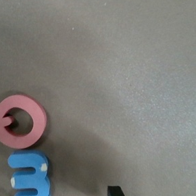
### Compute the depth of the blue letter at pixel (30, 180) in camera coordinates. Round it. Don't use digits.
Sixteen centimetres

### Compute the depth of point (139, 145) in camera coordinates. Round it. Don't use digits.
Seventeen centimetres

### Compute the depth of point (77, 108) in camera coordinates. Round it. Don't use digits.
Sixteen centimetres

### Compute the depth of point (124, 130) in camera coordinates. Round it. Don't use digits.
Seventeen centimetres

